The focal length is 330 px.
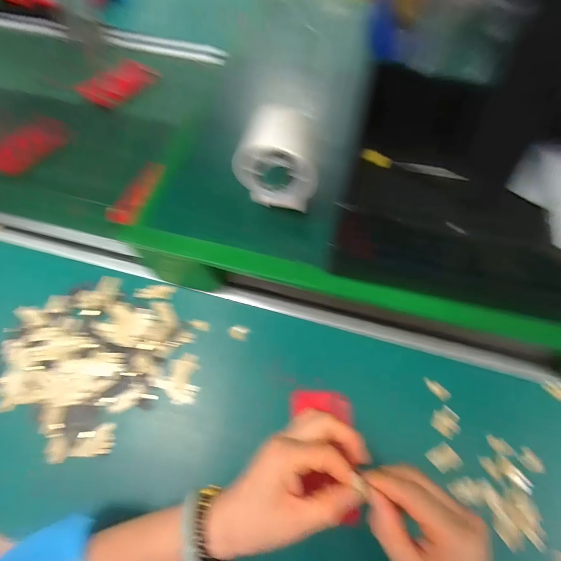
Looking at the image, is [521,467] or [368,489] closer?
[368,489]

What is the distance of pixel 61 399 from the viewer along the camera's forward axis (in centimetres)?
37.6

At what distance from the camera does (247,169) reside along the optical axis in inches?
11.56

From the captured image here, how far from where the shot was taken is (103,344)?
15.87 inches

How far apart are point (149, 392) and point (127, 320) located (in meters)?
0.10

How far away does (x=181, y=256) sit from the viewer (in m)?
0.41

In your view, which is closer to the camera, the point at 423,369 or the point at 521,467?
the point at 521,467

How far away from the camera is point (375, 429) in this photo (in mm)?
547

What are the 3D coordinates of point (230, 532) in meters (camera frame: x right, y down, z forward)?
(-0.036, 0.183, 0.240)

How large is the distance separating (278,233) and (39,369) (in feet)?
1.13

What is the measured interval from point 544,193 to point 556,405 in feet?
0.88

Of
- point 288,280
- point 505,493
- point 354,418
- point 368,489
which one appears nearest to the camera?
point 368,489

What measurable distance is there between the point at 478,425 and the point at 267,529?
364mm

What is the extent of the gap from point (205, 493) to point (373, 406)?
365 mm

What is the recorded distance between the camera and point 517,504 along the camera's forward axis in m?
0.34

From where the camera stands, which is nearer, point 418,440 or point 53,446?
point 53,446

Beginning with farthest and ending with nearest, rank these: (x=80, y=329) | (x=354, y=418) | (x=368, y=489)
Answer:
(x=354, y=418), (x=80, y=329), (x=368, y=489)

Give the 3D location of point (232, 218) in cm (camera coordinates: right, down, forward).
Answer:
(-6.5, -8.5, 44.8)

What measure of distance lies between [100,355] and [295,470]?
27.8cm

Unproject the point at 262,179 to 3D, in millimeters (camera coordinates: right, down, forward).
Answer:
(-17, -93, 303)

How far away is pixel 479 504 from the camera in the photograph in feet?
1.10

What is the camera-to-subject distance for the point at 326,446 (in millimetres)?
259

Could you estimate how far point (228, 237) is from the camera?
0.45 m
